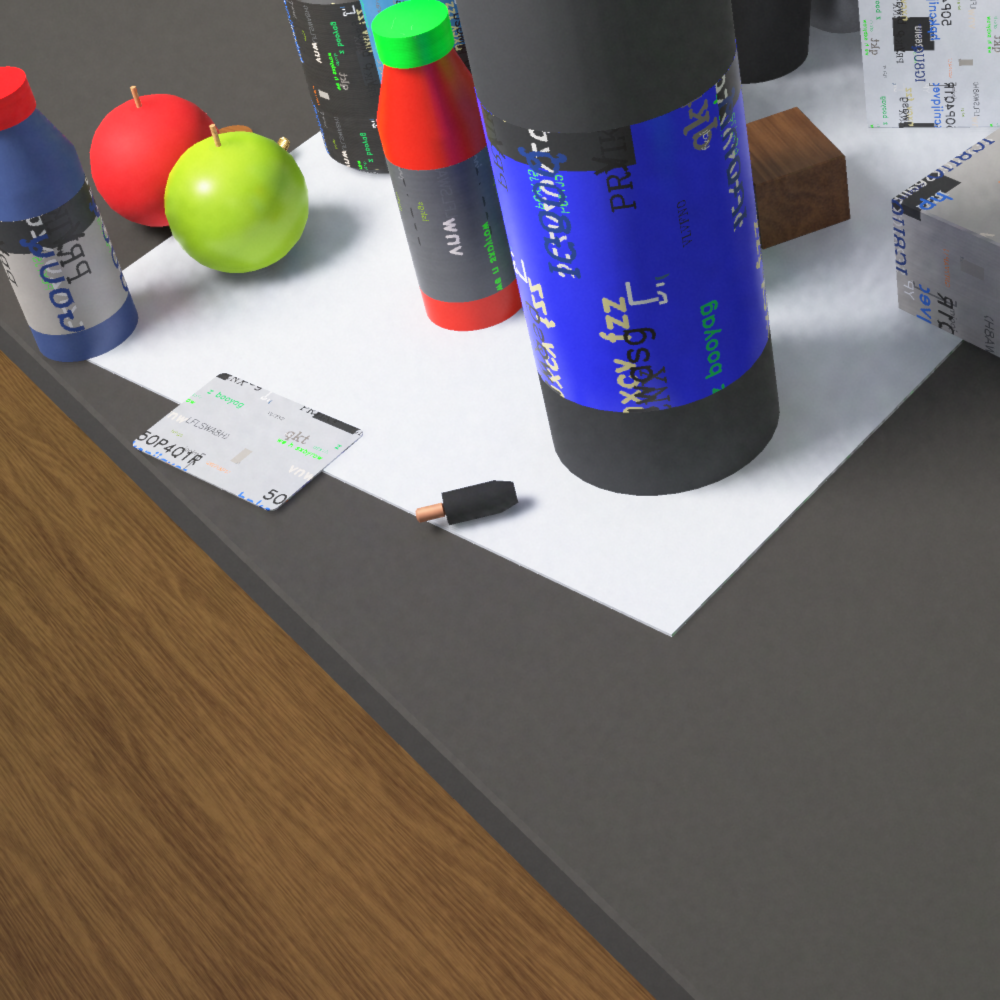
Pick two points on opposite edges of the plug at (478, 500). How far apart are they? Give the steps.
Real size ≈ 3.8 cm
Opposite edges: (416, 515), (515, 492)
Size in pixels = √((515 − 416)² + (515 − 492)²) = 102 px
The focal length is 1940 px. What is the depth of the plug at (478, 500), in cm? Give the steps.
Depth = focal length × real size ÷ size in pixels = 1940 × 3.8 ÷ 102 = 72.3 cm
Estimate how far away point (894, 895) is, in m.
0.567
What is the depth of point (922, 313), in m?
0.761
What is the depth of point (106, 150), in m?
0.891
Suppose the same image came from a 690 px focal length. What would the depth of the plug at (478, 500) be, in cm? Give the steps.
Depth = focal length × real size ÷ size in pixels = 690 × 3.8 ÷ 102 = 25.7 cm
